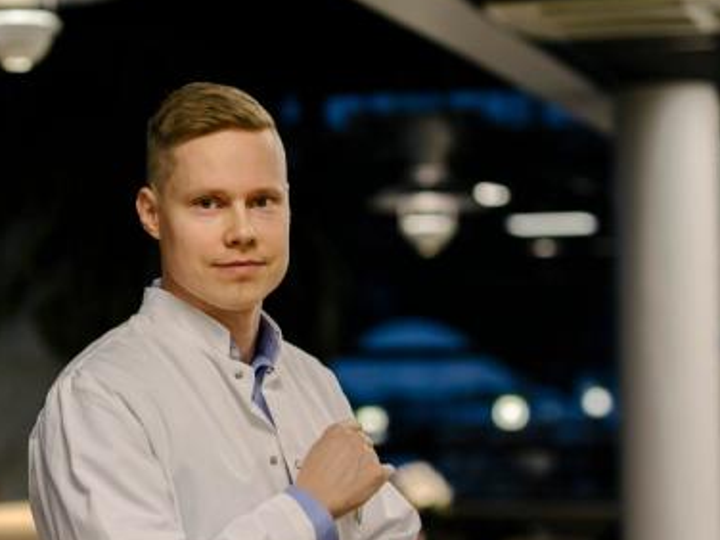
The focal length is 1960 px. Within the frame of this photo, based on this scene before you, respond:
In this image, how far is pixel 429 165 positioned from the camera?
13.3m

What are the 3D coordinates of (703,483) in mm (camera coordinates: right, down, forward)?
(1386, 863, 7981)

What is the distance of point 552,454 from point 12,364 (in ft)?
34.2

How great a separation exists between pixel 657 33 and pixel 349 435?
16.0 ft

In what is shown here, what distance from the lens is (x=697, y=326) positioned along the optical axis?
7.95 meters

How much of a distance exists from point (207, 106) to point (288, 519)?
0.48 m

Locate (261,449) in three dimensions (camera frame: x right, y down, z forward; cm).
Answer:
(-11, 20, 223)

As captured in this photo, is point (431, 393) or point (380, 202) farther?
point (431, 393)

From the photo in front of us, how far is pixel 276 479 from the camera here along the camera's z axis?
87.9 inches

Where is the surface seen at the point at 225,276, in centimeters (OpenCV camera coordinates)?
(-15, 1, 221)

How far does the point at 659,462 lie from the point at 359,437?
5.90m

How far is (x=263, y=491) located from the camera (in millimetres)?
2211

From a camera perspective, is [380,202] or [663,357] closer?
[663,357]

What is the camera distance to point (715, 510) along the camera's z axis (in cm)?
805

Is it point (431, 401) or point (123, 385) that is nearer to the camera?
point (123, 385)

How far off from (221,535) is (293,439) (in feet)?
0.78

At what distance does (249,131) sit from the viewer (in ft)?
7.29

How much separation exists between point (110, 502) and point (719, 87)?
657 centimetres

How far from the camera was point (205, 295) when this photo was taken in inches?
87.4

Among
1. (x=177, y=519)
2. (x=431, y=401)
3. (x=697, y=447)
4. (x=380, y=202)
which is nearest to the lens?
(x=177, y=519)

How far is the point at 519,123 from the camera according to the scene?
610 inches

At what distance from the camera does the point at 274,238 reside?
222cm

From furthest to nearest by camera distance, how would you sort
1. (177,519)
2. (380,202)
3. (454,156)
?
(454,156), (380,202), (177,519)
